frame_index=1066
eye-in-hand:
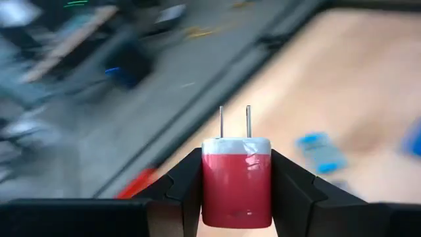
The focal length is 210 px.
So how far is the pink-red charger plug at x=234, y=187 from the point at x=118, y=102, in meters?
Roughly 2.94 m in a straight line.
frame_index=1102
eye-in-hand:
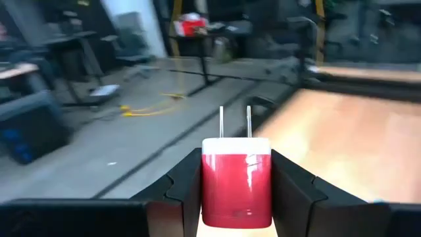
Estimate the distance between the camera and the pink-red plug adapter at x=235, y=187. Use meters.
Depth: 0.08 m.
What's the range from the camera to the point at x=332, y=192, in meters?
It's 0.06 m away.
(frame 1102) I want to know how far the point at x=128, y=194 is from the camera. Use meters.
1.53 m, roughly.
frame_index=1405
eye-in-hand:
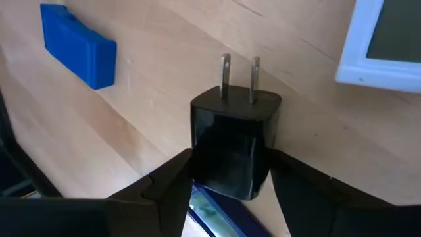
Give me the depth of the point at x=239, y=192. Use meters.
Somewhere near 0.09 m.
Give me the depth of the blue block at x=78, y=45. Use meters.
Around 0.13 m.
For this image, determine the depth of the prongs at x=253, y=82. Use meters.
Roughly 0.08 m.
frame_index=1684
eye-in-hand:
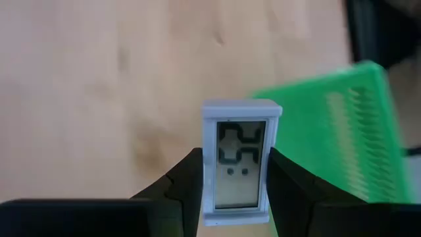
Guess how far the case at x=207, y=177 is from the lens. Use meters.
It's 0.10 m away.
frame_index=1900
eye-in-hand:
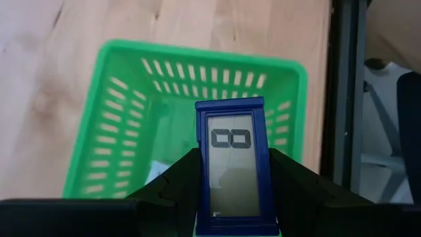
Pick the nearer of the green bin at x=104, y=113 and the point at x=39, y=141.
The green bin at x=104, y=113, by the look of it.
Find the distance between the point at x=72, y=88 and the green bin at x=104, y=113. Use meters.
That's roughly 0.08 m.
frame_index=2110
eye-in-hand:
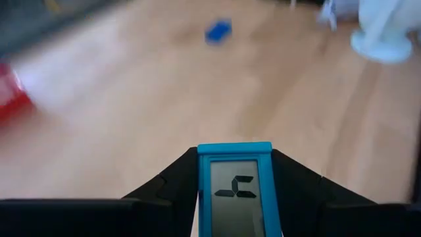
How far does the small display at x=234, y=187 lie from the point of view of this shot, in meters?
Somewhere near 0.09 m.
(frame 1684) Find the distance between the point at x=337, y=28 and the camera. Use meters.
Estimated at 0.23 m.
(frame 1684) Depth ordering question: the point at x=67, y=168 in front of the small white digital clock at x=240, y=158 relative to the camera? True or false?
False.
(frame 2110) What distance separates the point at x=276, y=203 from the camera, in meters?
Maybe 0.09 m.
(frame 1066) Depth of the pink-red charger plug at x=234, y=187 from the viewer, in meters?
It's about 0.08 m away.
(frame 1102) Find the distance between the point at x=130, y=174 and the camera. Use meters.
About 1.72 m from the camera.
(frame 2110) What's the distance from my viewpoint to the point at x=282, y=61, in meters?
Depth: 0.42 m.
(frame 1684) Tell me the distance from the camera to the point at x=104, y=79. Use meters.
The depth is 0.18 m.
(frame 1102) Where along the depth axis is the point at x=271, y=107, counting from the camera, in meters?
I'd say 0.48 m.
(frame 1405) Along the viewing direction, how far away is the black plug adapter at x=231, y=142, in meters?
Somewhere near 0.08 m.
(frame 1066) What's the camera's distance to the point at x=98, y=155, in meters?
It's 2.23 m away.
